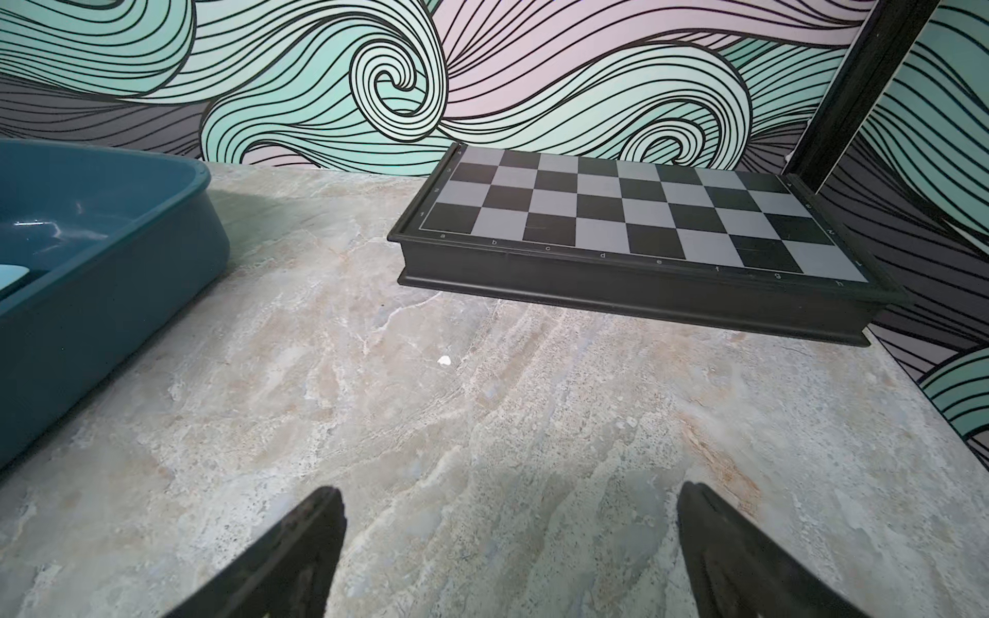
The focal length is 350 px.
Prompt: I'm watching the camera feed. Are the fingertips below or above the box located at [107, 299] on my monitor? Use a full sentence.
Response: The fingertips appear below the box located at [107, 299] in the camera image.

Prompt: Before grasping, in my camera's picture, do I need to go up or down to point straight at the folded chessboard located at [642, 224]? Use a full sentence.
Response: For pointing at the folded chessboard located at [642, 224], the required shift in the wrist image is up.

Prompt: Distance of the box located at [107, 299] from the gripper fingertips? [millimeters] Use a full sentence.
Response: The box located at [107, 299] lies roughly 246mm from the fingertips.

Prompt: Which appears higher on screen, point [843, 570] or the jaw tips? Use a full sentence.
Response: The jaw tips are higher in the image.

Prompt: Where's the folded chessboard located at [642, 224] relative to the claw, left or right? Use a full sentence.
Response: With respect to the fingers, the folded chessboard located at [642, 224] is located on the right.

